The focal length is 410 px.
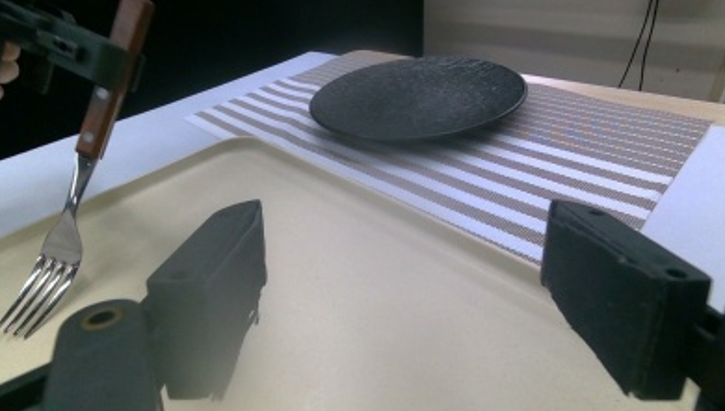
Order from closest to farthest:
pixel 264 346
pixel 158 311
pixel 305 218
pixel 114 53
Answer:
pixel 158 311, pixel 264 346, pixel 114 53, pixel 305 218

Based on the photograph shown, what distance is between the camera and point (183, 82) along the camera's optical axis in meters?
0.785

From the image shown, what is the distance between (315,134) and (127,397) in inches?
13.94

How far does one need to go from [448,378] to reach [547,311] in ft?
0.193

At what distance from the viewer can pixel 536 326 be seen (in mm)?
185

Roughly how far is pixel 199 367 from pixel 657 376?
0.076 metres

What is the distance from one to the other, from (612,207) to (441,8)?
1551 millimetres

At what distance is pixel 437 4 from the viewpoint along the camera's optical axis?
5.191ft

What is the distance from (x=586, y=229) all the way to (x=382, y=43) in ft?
4.076

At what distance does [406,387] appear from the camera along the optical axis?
0.170 meters

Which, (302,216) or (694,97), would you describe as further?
(694,97)

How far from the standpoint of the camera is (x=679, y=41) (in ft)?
3.795

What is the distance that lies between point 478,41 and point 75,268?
158.6cm

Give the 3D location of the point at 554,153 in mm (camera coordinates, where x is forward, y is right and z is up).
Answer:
(308, 148, 40)

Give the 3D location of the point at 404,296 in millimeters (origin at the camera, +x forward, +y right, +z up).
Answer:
(210, 22, -47)

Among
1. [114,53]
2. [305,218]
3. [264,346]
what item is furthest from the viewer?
[305,218]

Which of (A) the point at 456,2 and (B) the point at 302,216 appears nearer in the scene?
(B) the point at 302,216

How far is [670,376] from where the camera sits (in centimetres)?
6.6

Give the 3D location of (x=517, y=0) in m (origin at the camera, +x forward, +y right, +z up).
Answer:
(1.383, 0.541, 0.714)

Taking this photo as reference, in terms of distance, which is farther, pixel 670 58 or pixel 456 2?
pixel 456 2

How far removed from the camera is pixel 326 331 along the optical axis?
199mm

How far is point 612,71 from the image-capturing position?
4.233ft

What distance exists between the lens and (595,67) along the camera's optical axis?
4.325 ft
